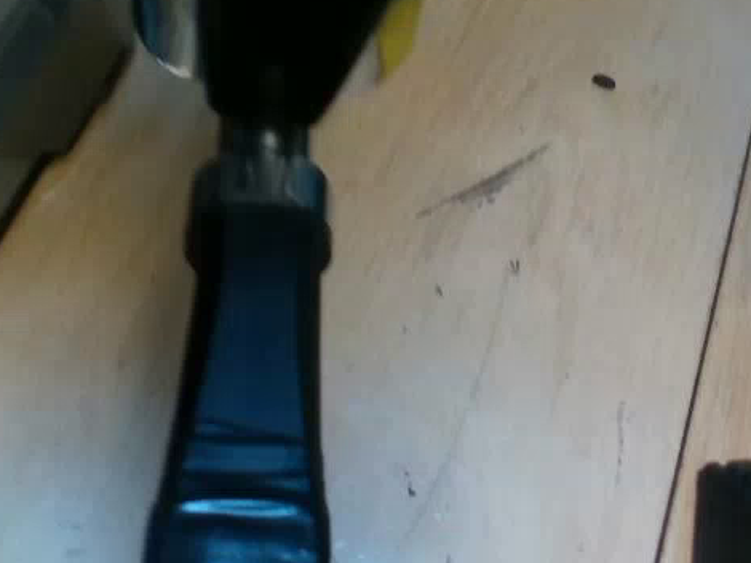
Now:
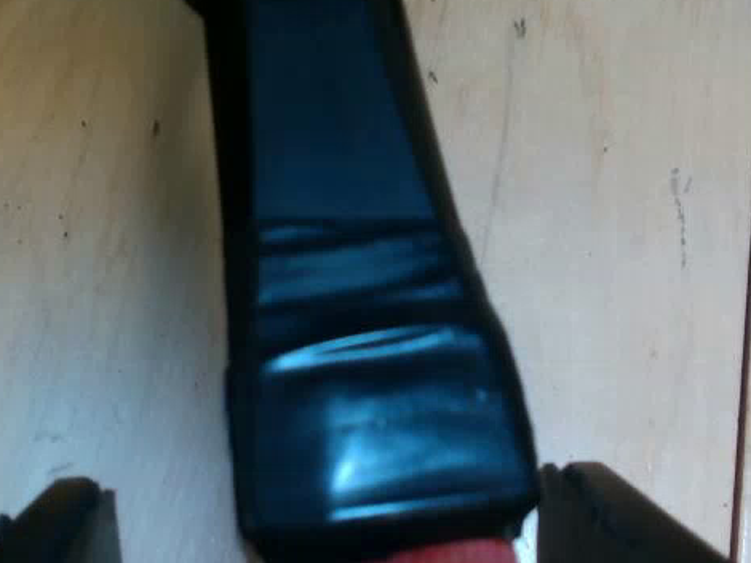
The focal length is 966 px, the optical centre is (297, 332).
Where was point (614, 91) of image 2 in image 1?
[582, 331]
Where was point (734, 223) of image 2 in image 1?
[663, 454]
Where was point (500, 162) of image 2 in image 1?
[481, 369]
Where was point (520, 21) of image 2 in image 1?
[515, 262]
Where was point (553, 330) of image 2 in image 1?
[502, 514]
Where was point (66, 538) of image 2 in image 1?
on the gripper
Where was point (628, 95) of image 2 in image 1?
[593, 335]
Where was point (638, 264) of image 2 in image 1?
[580, 473]
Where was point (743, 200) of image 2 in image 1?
[674, 437]
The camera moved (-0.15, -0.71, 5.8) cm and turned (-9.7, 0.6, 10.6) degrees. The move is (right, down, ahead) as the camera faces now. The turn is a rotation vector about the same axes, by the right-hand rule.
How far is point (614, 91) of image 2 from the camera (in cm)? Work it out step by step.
In image 1: (582, 331)
Lens distortion: small
Corrected for the turn = (582, 331) rotated by (9.7, -0.6, -10.6) degrees = (556, 114)
Parallax in x = 556 - 614 = -58 px
Pixels from centre = 556 - 297 = 259 px
Depth = (focal length · move right - pixels from centre · move ahead) / parallax = (966 · (-0.15) - 259 · 5.8) / (-58) = (-144.9 - 1502.2) / (-58) = -1647.1 / (-58) = 28.4 cm
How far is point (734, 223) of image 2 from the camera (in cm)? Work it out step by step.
In image 1: (663, 454)
Lens distortion: small
Corrected for the turn = (663, 454) rotated by (9.7, -0.6, -10.6) degrees = (652, 223)
Parallax in x = 652 - 734 = -82 px
Pixels from centre = 652 - 297 = 355 px
Depth = (focal length · move right - pixels from centre · move ahead) / parallax = (966 · (-0.15) - 355 · 5.8) / (-82) = (-144.9 - 2059) / (-82) = -2203.9 / (-82) = 26.9 cm
